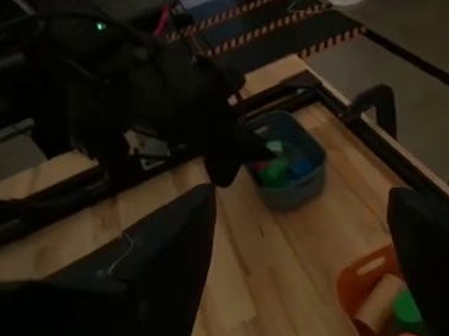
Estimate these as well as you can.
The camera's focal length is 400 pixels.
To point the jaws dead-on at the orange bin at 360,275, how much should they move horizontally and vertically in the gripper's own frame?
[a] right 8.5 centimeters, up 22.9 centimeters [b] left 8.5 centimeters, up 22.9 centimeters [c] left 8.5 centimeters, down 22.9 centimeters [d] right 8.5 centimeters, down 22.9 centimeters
[d] right 8.5 centimeters, down 22.9 centimeters

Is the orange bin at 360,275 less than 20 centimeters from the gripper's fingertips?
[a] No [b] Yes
[a] No

